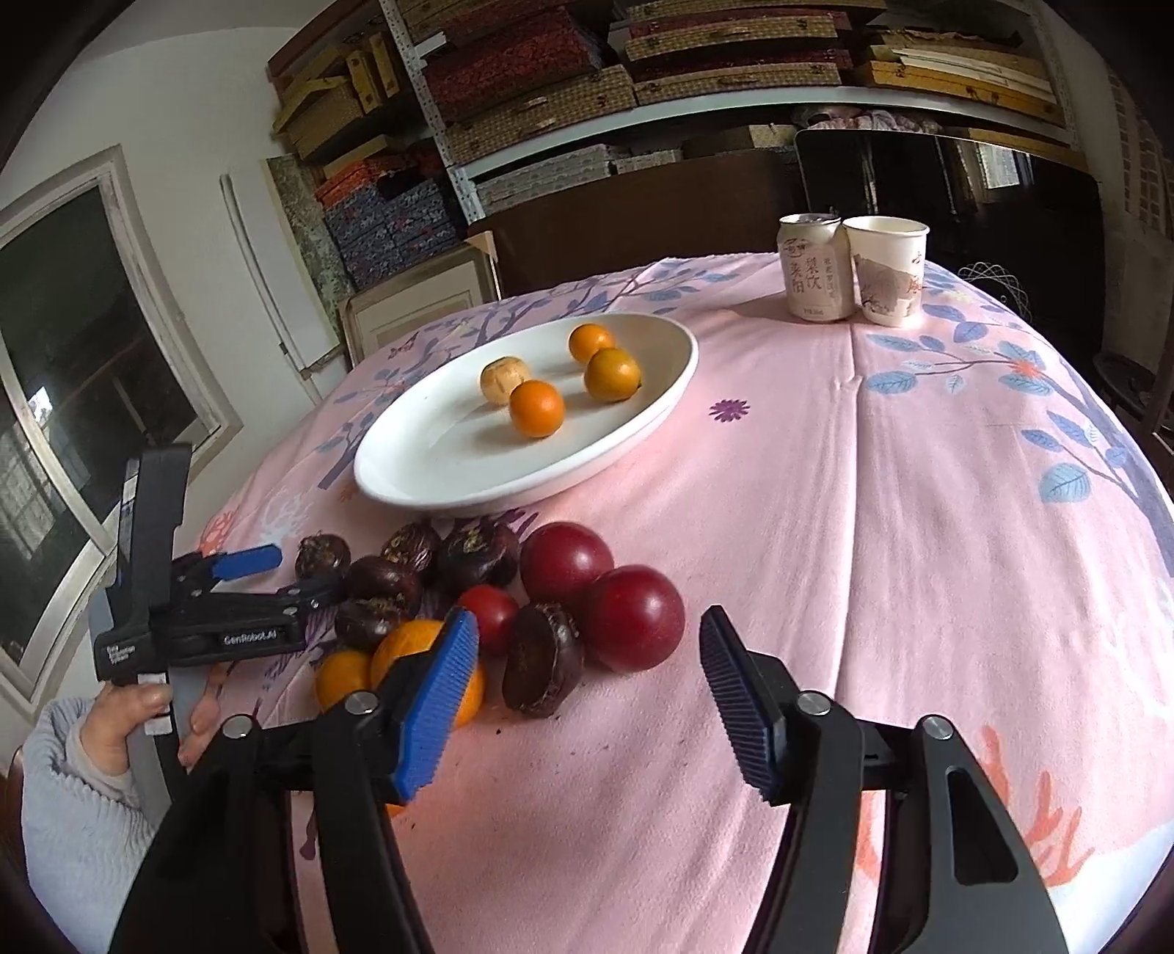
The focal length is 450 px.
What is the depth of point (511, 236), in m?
1.124
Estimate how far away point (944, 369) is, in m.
0.224
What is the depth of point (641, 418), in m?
0.221
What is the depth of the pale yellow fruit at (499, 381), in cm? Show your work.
Physical span ~ 4.0 cm
Edges: (485, 397), (519, 359)
Apparent span = sqrt((519 - 485)**2 + (397 - 359)**2) = 51 px
Distance from the camera = focal length * physical span / apparent span = 450 * 4.0 / 51 = 35.3 cm
